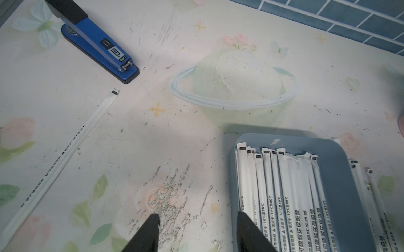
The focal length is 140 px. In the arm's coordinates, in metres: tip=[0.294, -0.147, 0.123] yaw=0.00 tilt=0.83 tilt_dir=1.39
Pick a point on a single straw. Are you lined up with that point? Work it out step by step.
Single straw: pixel (68, 150)
Spot straight below the gripper: (182, 201)
Gap right in the picture ≈ -0.164 m
Gap up in the picture ≈ 0.064 m
Picture right, in the arm's axes = (cos(yaw), sin(yaw)) = (cos(0.00), sin(0.00)) = (1.000, 0.000)
Picture up, in the arm's axes = (-sin(yaw), cos(yaw)) = (0.000, 1.000)
Move = gap right × picture right + gap up × picture up = -0.164 × (1.000, 0.000) + 0.064 × (0.000, 1.000) = (-0.164, 0.064) m
New position = tip + move = (0.294, -0.147) + (-0.164, 0.064) = (0.130, -0.083) m
Length of the move = √((-0.164)² + 0.064²) = 0.176 m
Lined up (within 0.02 m)? 0.176 ≥ 0.02, so no
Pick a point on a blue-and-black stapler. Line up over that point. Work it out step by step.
Blue-and-black stapler: pixel (98, 45)
Spot straight below the gripper: (182, 201)
Gap right in the picture ≈ -0.136 m
Gap up in the picture ≈ 0.204 m
Picture right, in the arm's axes = (cos(yaw), sin(yaw)) = (cos(0.00), sin(0.00)) = (1.000, 0.000)
Picture up, in the arm's axes = (-sin(yaw), cos(yaw)) = (0.000, 1.000)
Move = gap right × picture right + gap up × picture up = -0.136 × (1.000, 0.000) + 0.204 × (0.000, 1.000) = (-0.136, 0.204) m
New position = tip + move = (0.294, -0.147) + (-0.136, 0.204) = (0.158, 0.057) m
Length of the move = √((-0.136)² + 0.204²) = 0.245 m
Lined up before moving (within 0.02 m)? 0.245 ≥ 0.02, so no
